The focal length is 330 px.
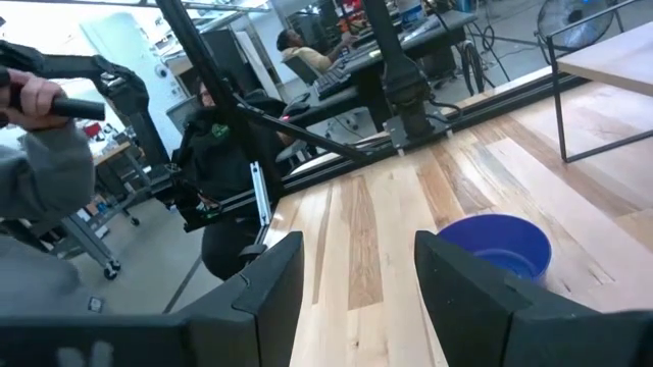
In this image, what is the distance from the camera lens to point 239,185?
34.80 inches

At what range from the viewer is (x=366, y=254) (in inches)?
18.70

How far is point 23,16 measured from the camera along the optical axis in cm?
329.5

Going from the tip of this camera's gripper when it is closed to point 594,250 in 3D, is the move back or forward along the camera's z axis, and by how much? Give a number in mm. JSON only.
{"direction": "forward", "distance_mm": 218}

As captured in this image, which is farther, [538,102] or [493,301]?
[538,102]

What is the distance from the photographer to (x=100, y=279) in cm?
312.0

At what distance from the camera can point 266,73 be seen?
4.53 m

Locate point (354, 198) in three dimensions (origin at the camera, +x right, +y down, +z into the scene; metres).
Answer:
(0.052, 0.024, 0.637)

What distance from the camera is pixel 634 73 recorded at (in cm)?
29.8

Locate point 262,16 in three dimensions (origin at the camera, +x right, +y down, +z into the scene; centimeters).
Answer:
(-85.0, -221.4, 432.6)

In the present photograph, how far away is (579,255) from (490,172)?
0.21m

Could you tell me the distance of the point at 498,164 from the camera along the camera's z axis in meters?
0.53

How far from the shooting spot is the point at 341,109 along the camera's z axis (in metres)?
1.18

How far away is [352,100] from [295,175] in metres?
0.47

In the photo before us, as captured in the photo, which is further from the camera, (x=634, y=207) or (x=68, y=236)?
(x=68, y=236)

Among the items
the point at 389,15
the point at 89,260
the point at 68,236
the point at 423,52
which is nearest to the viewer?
the point at 389,15

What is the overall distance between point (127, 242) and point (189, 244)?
132.6 centimetres

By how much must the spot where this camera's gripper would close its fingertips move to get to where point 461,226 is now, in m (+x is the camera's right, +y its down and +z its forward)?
(0.143, 0.029, 0.271)

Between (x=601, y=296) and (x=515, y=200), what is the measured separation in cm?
17.1

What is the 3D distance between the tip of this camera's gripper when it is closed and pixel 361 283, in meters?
0.34

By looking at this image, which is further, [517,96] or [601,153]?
[517,96]

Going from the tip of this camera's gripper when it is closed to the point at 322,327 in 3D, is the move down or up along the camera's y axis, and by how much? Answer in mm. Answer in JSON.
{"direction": "down", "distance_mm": 150}

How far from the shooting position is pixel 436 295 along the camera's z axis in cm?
9.0

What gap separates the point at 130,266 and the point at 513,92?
341.1 centimetres

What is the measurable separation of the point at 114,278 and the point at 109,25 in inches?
102.62

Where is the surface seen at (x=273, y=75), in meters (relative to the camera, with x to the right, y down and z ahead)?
(-0.744, -1.522, 4.598)

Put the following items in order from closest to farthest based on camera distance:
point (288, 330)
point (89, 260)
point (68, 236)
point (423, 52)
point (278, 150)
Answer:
point (288, 330) → point (278, 150) → point (423, 52) → point (68, 236) → point (89, 260)
